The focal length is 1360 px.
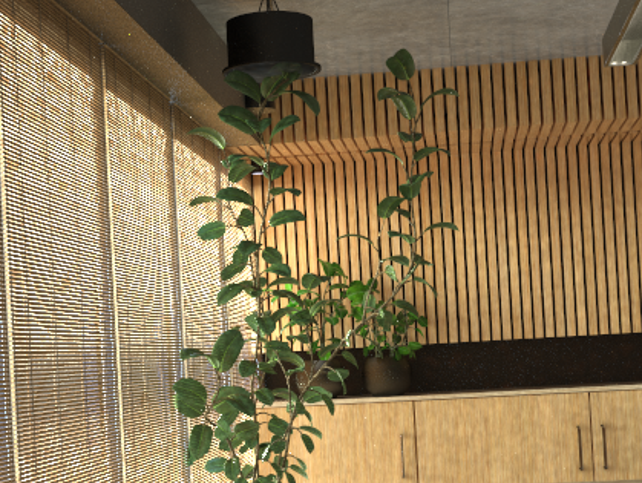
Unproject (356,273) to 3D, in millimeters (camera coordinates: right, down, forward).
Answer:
(269, 249, 10400)

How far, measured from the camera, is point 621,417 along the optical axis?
31.2 ft

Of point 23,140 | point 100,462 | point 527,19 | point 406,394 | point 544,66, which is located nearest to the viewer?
point 23,140

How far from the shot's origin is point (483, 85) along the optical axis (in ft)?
30.4

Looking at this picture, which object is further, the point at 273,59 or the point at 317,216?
the point at 317,216

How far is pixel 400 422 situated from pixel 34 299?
5044 mm

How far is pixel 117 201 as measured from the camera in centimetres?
636

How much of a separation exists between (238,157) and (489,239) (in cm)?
366

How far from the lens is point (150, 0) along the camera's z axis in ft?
20.6

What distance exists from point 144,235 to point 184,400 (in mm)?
1038

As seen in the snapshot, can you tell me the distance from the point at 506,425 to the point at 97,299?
14.7 feet

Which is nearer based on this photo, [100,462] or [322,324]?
[100,462]

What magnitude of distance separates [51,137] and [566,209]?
5.68 metres

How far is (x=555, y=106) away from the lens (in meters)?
9.20

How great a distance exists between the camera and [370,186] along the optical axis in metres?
10.4

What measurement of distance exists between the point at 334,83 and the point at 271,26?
2495 mm

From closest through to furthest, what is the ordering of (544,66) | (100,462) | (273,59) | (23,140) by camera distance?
1. (23,140)
2. (100,462)
3. (273,59)
4. (544,66)

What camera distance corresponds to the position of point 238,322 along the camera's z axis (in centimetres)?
950

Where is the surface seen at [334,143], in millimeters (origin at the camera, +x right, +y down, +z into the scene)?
(95, -678, 9522)

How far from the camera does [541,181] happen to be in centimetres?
1030

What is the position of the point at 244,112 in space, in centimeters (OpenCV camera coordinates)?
(-41, -68, 724)

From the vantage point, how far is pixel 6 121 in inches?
192

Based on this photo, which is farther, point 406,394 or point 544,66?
point 406,394
